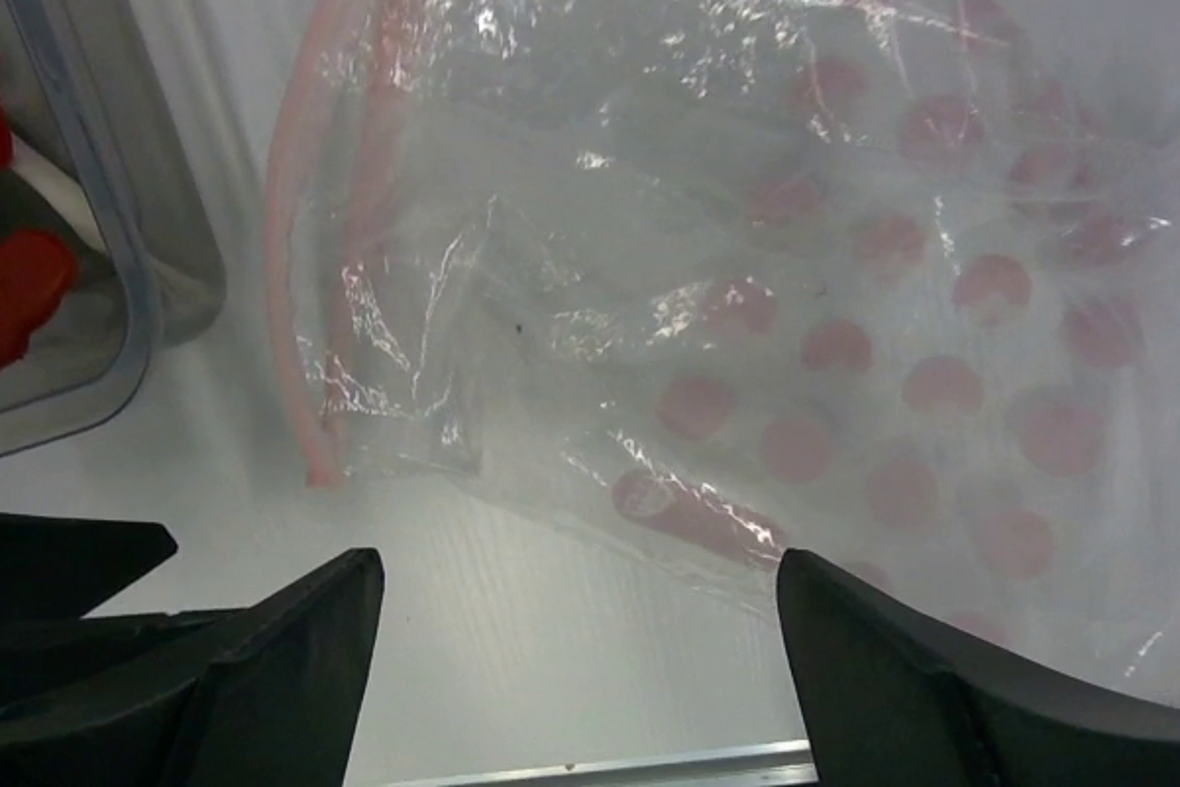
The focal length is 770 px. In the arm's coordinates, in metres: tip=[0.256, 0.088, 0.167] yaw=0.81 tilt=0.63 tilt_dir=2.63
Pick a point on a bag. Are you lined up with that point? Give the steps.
Bag: pixel (833, 281)
Where the gripper would land if lowered straight down: (653, 410)
Error right in the image ≈ 0.065 m
Error up in the image ≈ 0.049 m
Image right, in the arm's axes = (cos(yaw), sin(yaw)) = (cos(0.81), sin(0.81)) = (0.689, 0.724)
Image up, in the arm's axes = (-sin(yaw), cos(yaw)) = (-0.724, 0.689)
Move = error right · image right + error up · image up = 0.065 · (0.689, 0.724) + 0.049 · (-0.724, 0.689) = (0.009, 0.081) m
Target = tip + move = (0.256, 0.088) + (0.009, 0.081) = (0.265, 0.169) m
Distance to move = √(0.009² + 0.081²) = 0.081 m
Lined up (within 0.02 m)? 0.081 ≥ 0.02, so no
